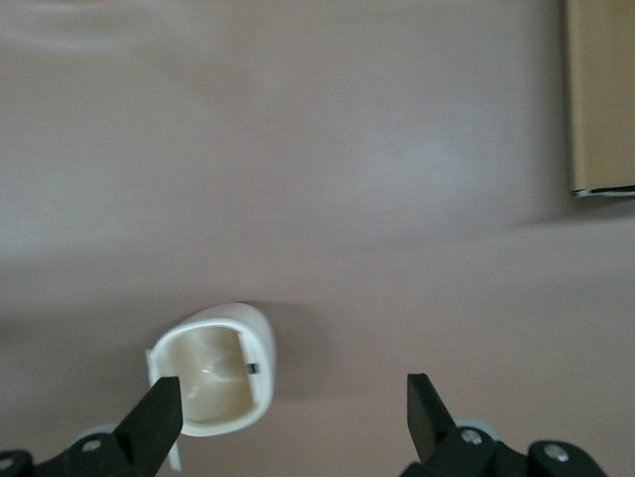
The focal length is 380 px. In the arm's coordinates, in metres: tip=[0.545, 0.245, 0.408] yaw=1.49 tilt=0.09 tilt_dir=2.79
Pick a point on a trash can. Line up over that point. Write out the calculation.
Trash can: pixel (216, 370)
Spot straight below the gripper: (310, 265)
Offset right in the image ~ -0.122 m
Offset up in the image ~ -0.124 m
Image right, in the arm's axes = (cos(yaw), sin(yaw)) = (cos(1.49), sin(1.49)) = (0.081, 0.997)
Image up, in the arm's axes = (-sin(yaw), cos(yaw)) = (-0.997, 0.081)
Move = offset right * image right + offset up * image up = -0.122 * (0.081, 0.997) + (-0.124) * (-0.997, 0.081) = (0.114, -0.132) m
Goal = tip + move = (0.545, 0.245) + (0.114, -0.132) = (0.659, 0.113) m
Length of the move = sqrt(0.114**2 + (-0.132)**2) = 0.174 m
Lined up to begin with (within 0.02 m)? 0.174 >= 0.02, so no
